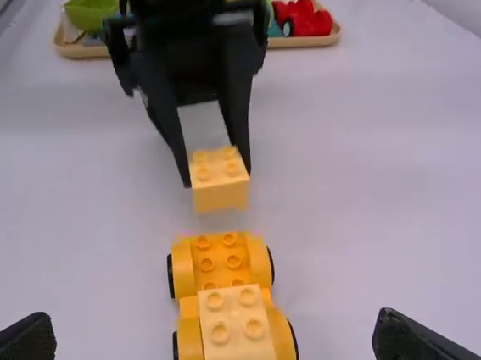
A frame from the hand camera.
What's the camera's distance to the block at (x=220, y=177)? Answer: About 185 mm
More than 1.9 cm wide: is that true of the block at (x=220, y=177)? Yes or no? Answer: Yes
